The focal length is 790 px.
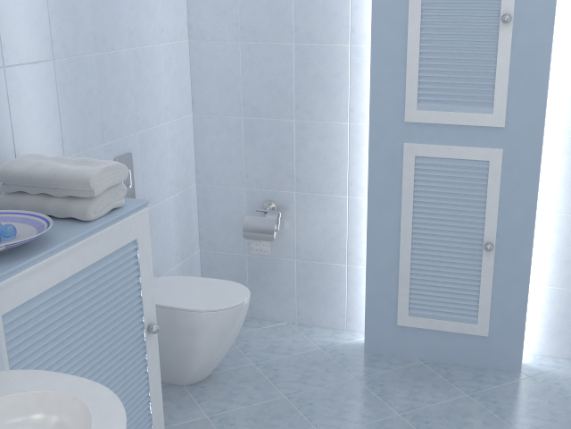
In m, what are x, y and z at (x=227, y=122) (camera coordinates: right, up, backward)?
(-0.26, 0.42, -3.72)

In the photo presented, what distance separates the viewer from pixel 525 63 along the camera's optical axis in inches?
118

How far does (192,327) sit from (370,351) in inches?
34.9

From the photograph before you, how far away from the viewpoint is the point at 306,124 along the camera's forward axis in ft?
11.8

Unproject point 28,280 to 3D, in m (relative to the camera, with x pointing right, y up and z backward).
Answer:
(-0.65, -0.17, -2.06)

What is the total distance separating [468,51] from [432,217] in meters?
0.68

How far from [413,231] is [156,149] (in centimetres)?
116

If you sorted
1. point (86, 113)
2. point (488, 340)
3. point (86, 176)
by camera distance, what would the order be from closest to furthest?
point (86, 176), point (86, 113), point (488, 340)

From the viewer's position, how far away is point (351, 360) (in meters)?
3.48

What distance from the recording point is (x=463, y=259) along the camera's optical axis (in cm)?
329

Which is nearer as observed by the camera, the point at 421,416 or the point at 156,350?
the point at 156,350

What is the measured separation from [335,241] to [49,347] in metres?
1.77

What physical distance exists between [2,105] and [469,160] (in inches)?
68.6

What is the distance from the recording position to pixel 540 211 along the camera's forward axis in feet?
10.9

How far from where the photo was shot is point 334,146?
3.57 metres

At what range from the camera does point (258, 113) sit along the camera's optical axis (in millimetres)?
3651

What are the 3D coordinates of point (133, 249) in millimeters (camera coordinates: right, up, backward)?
(-483, -114, -2550)

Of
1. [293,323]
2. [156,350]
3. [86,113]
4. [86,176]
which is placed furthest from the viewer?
[293,323]

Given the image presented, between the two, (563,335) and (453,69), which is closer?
(453,69)

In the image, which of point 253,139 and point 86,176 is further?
point 253,139

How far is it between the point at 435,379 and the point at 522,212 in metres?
0.79

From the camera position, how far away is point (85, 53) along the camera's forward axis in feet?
9.61

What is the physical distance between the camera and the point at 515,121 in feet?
10.1
